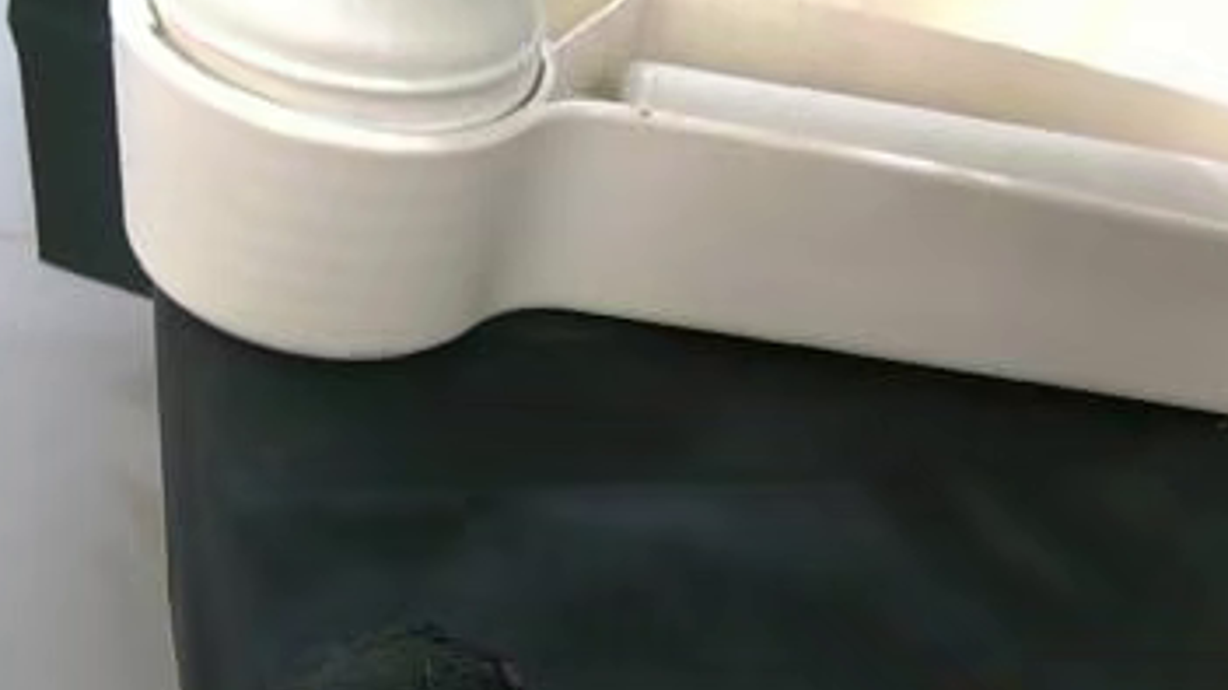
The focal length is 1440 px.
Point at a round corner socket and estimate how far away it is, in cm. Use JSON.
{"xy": [313, 232], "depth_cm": 21.4}
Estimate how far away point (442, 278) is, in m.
0.23
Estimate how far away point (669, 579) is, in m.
0.22
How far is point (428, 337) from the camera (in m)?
0.23
